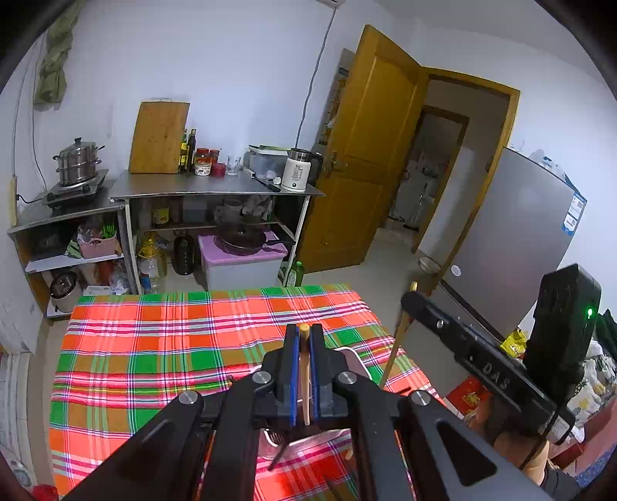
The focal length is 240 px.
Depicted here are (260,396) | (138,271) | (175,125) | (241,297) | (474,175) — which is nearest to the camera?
(260,396)

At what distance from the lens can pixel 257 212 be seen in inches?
63.06

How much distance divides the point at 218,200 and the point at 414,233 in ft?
10.877

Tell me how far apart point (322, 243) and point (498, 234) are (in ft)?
4.121

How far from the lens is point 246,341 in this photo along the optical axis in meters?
0.440

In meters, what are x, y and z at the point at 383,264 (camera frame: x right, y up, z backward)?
(0.837, 0.057, -2.478)

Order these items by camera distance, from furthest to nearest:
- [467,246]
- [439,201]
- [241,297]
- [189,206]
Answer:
[439,201]
[189,206]
[467,246]
[241,297]

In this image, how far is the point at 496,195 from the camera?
782 millimetres

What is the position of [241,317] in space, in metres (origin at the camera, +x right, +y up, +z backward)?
(-0.139, -0.105, -0.494)

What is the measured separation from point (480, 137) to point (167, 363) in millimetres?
3232

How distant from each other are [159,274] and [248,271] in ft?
2.026

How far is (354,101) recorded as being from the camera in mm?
1197

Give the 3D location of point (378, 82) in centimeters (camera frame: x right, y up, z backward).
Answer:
(47.9, 124.8, -115.8)

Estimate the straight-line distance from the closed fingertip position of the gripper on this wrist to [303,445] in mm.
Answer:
284

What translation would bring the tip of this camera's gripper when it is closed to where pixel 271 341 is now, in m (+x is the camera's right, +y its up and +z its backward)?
(-0.069, -0.108, -0.319)

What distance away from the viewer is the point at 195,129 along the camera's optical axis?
113.0 cm

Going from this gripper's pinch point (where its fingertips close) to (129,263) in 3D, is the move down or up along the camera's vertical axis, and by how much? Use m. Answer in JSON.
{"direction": "up", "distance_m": 0.064}

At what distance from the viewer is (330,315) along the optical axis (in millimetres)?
571

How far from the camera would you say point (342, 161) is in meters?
1.436

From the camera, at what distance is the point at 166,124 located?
39.04 inches

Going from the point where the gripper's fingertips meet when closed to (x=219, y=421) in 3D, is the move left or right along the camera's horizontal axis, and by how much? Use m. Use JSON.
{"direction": "left", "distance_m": 0.026}

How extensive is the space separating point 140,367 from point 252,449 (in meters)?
0.393

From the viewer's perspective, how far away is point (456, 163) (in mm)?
2246

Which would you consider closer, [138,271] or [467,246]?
[467,246]

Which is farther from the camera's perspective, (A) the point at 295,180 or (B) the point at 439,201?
(B) the point at 439,201

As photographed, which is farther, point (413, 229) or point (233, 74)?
point (413, 229)

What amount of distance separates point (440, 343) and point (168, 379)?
50.42 inches
